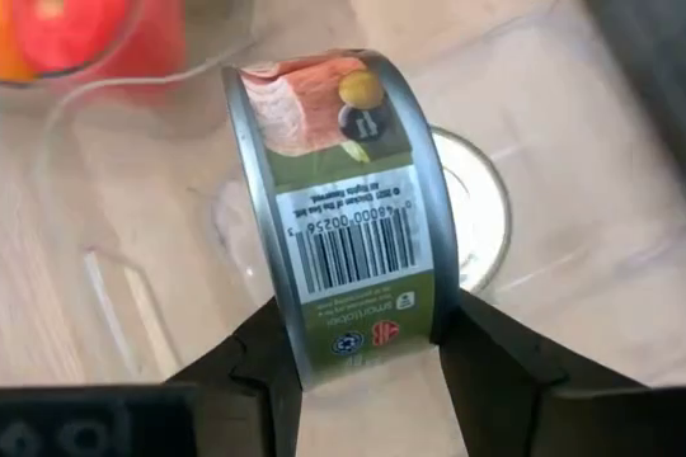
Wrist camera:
Q: Grasp planning: width of the barcode label? Tell me briefly.
A: About 2.5 cm, judging by the image.
Q: Check whether the tuna can at (x=343, y=169) measures more than 6 cm from side to side.
A: No
Q: Give me the longest visible dimension of the tuna can at (x=343, y=169). Tell me briefly.
A: I'd guess 6.4 cm.
Q: What distance separates the tuna can at (x=343, y=169) from the camera? Tell me briefly.
A: It's 7.2 cm away.
Q: Between the barcode label at (x=360, y=239) and the tuna can at (x=343, y=169), how far is it? Tell me briefly.
A: roughly 1.3 cm
